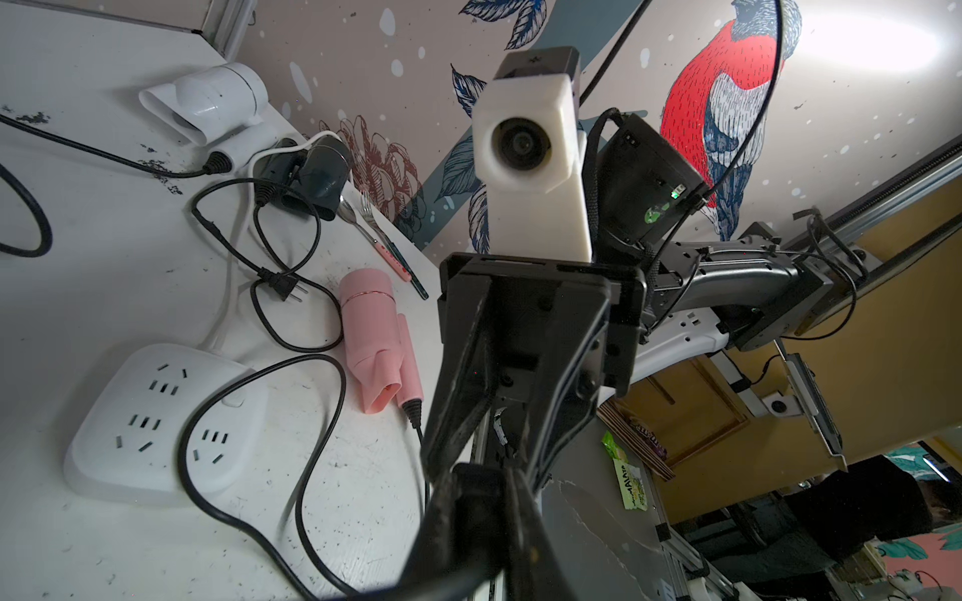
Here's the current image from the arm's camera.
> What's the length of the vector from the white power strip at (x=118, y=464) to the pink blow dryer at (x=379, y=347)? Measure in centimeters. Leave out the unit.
20.5
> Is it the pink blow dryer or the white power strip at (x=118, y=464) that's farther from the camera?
pink blow dryer
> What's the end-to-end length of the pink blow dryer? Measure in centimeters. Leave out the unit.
15.5
